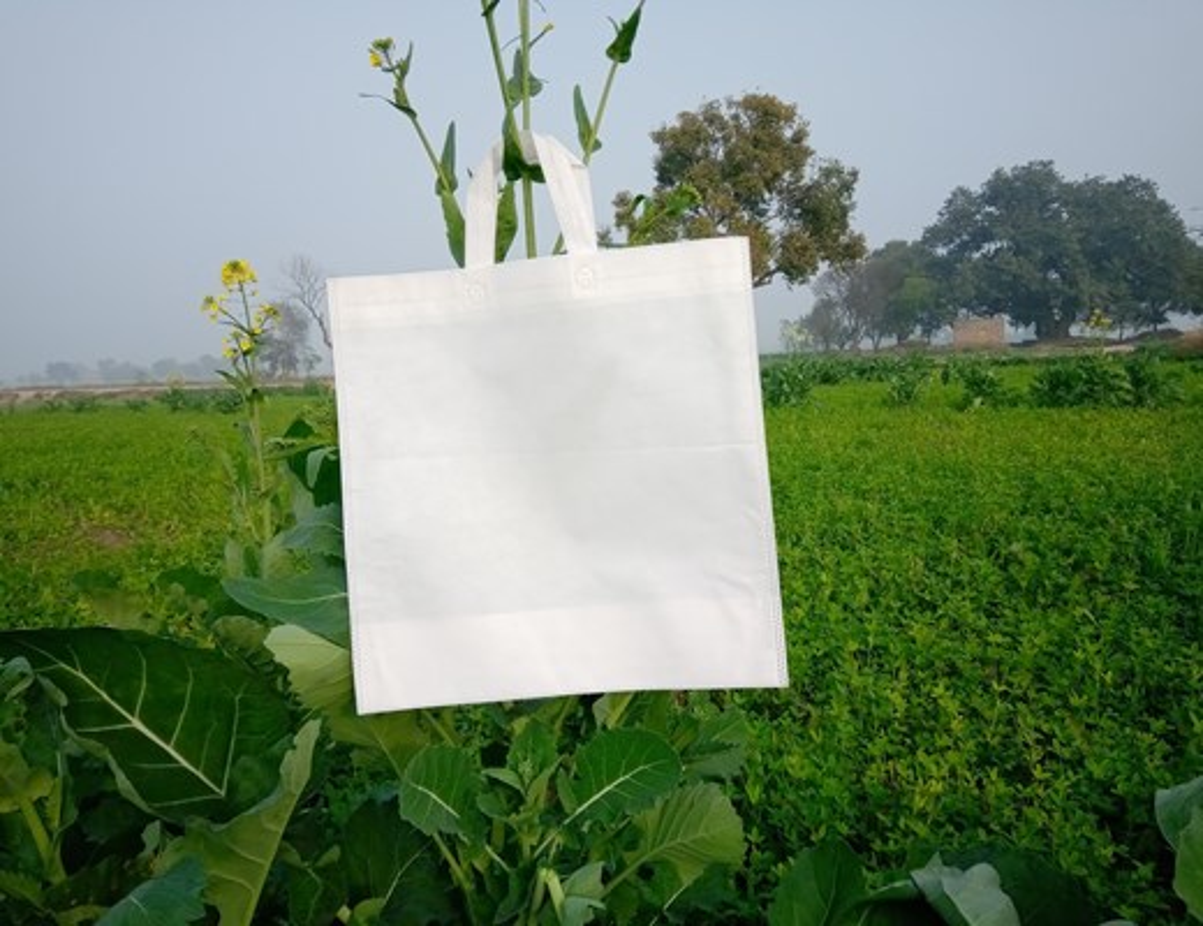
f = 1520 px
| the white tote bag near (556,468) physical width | 0.34 m. |
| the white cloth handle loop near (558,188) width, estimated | 0.10 m. |
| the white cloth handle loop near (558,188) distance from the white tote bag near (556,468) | 0.22 m. |
